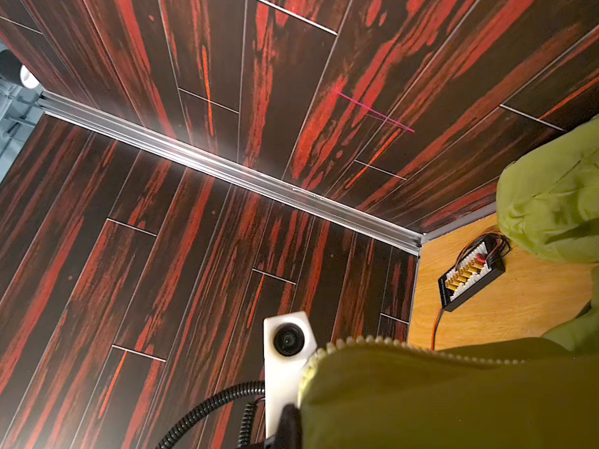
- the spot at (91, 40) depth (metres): 0.532
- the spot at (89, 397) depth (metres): 0.638
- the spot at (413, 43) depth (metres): 0.382
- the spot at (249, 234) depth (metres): 0.802
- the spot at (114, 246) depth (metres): 0.723
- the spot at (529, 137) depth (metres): 0.464
